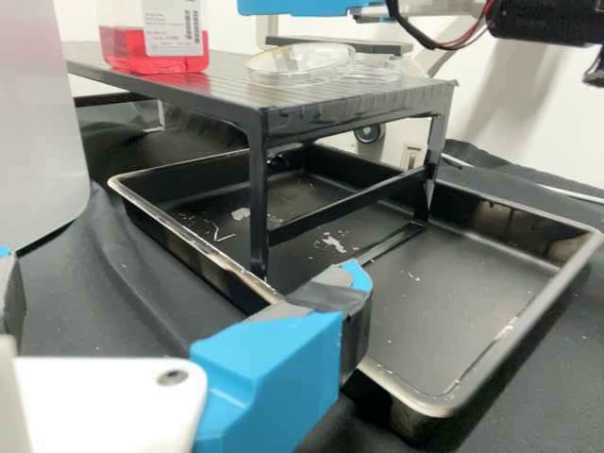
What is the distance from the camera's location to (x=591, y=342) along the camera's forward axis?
30.9 cm

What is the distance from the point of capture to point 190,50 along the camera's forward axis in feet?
1.21

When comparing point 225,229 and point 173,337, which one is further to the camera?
point 225,229

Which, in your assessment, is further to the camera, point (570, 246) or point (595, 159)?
point (595, 159)

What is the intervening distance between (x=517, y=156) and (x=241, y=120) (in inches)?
22.92

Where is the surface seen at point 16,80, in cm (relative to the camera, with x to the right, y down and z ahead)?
(-22.7, -11.8, 34.3)

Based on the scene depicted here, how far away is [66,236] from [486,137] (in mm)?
632

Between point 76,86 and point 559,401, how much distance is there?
0.84m

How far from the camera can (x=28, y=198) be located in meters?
0.38

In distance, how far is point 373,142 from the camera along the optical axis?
620 millimetres

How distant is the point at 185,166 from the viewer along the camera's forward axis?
0.49 metres

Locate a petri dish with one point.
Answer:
[299,62]

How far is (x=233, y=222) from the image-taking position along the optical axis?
458mm

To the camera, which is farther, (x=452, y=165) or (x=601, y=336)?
(x=452, y=165)

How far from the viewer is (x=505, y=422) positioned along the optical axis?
0.24 meters

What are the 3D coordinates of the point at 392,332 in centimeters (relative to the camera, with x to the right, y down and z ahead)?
(6.7, 7.6, 30.9)

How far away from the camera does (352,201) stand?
1.135 feet

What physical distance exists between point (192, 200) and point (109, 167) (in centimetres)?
18.5
